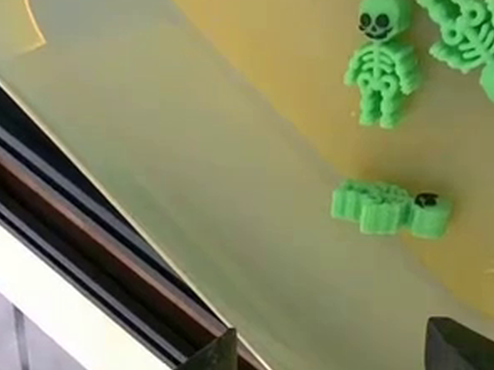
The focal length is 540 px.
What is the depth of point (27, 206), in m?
0.29
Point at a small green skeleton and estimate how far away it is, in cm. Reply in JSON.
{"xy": [384, 66], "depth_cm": 14.2}
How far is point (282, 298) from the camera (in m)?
0.16
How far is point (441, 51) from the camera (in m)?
0.13
